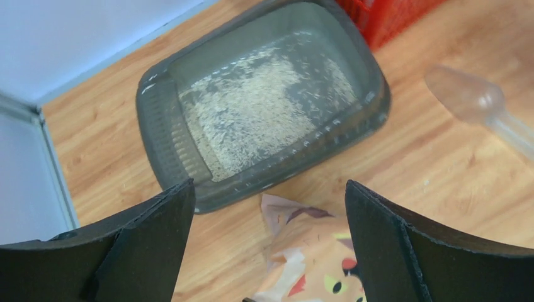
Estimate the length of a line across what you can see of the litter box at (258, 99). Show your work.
Physical span ≈ 33.5 cm
Edge pixels: (149, 159), (365, 42)
Span in the image = √((365 - 149)² + (159 - 42)²) = 246 px
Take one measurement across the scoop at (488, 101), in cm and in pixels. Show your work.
Physical span ≈ 6.0 cm
Edge pixels: (476, 123), (497, 86)
Span in the image = √((497 - 476)² + (123 - 86)²) = 43 px
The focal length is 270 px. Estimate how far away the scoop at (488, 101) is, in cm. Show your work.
Depth = focal length · physical span / span in the image = 270 · 6.0 / 43 = 37.7 cm
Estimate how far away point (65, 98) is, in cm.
53.6
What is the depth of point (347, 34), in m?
0.352
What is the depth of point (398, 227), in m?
0.091
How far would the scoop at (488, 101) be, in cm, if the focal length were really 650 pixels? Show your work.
Depth = focal length · physical span / span in the image = 650 · 6.0 / 43 = 90.7 cm
